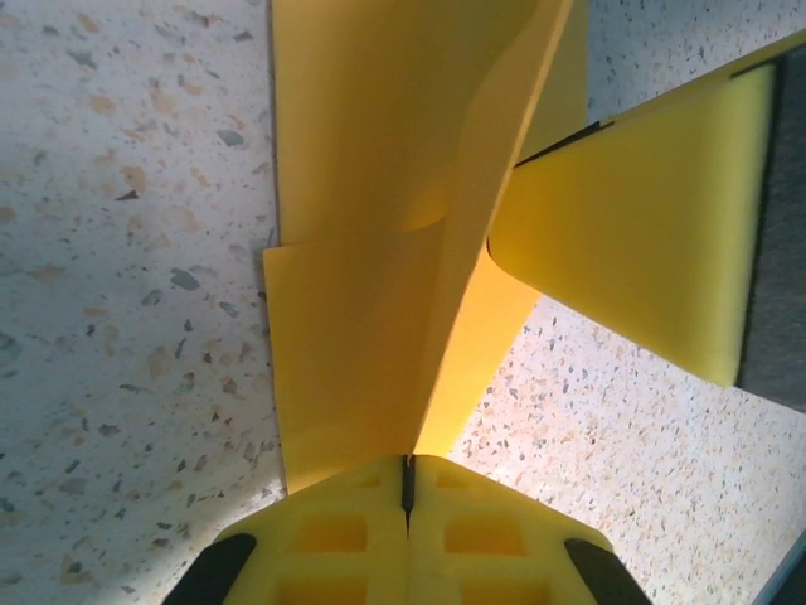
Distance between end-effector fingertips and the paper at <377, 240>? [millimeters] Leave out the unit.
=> 49
